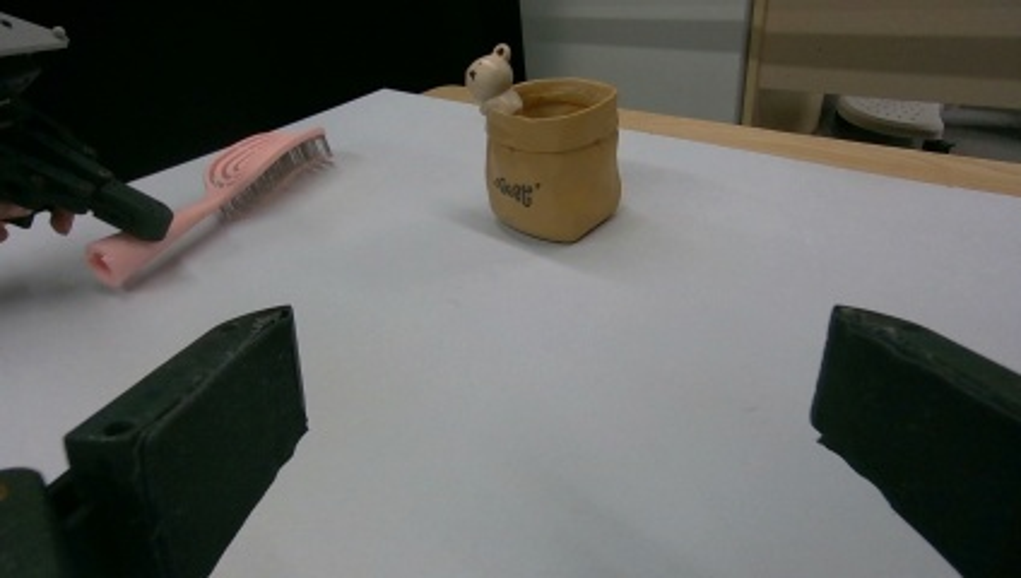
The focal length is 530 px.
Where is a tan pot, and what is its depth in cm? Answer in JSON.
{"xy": [550, 143], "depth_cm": 27.7}
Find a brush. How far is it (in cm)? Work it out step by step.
Pixel: (263, 160)
Endpoints: (91, 270), (318, 128)
Apparent span = √((318 - 91)² + (270 - 128)²) = 268 px
True span ≈ 20.7 cm
Depth = focal length × true span / apparent span = 530 × 20.7 / 268 = 40.9 cm
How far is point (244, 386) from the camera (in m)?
0.073
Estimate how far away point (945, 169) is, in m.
0.360
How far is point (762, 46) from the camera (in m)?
1.299
